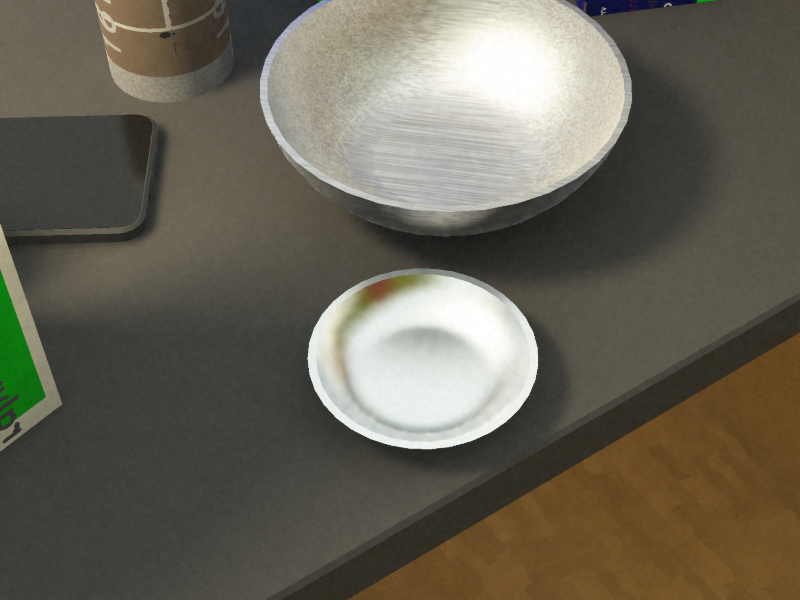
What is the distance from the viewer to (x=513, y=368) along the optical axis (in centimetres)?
48.3

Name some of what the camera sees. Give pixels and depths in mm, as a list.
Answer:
- bowl [445, 108]: 587 mm

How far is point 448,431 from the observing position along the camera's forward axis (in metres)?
0.469

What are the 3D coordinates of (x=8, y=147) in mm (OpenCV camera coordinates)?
(-172, -67, 567)

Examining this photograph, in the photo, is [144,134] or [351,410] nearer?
[351,410]

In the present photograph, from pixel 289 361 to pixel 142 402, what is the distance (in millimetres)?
57

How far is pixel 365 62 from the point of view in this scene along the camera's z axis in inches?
23.07

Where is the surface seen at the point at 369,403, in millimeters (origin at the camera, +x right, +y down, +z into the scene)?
(-11, 38, 479)

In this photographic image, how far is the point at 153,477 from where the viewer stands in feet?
1.521

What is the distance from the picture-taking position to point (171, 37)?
57.1 cm

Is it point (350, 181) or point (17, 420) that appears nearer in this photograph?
point (17, 420)

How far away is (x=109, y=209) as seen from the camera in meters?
0.541

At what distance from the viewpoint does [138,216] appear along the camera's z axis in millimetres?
538

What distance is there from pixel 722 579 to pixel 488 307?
75.7 centimetres

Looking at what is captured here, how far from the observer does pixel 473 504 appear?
0.470 metres

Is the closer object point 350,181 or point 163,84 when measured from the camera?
point 350,181

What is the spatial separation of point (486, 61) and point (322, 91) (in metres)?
0.078

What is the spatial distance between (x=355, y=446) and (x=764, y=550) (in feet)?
2.669
